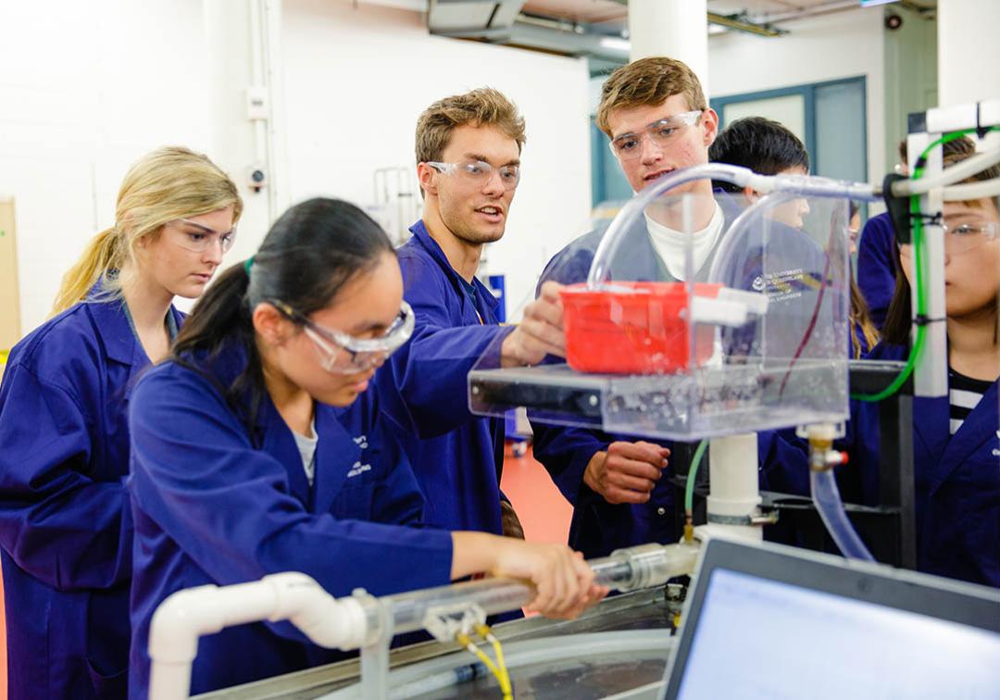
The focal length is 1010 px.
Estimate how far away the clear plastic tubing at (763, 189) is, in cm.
117.2
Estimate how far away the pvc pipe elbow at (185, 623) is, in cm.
91.8
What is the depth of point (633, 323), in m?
1.062
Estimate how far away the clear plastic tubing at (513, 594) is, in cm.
109.5
